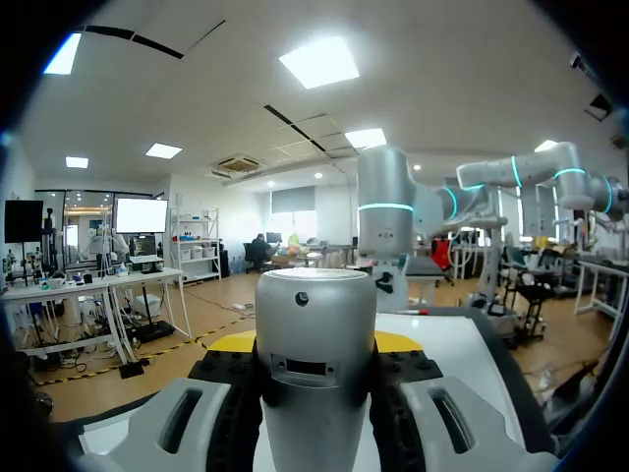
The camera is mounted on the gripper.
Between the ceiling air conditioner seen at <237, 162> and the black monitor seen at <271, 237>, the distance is 243.4cm.
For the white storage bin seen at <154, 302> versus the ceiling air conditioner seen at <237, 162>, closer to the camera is the white storage bin.
